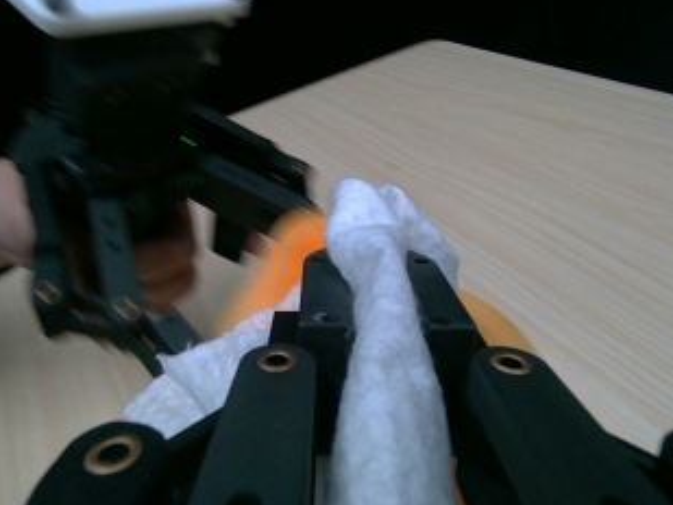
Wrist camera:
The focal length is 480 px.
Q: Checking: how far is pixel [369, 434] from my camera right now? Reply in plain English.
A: Pixel [369, 434] appears at a camera distance of 0.064 m.
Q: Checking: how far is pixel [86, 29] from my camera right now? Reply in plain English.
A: Pixel [86, 29] appears at a camera distance of 0.136 m.
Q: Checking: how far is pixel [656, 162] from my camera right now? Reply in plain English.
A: Pixel [656, 162] appears at a camera distance of 0.370 m.
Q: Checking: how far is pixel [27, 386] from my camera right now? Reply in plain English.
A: Pixel [27, 386] appears at a camera distance of 0.276 m.
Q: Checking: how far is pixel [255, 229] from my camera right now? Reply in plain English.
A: Pixel [255, 229] appears at a camera distance of 0.186 m.
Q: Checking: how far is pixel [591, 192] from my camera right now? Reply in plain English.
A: Pixel [591, 192] appears at a camera distance of 0.350 m.
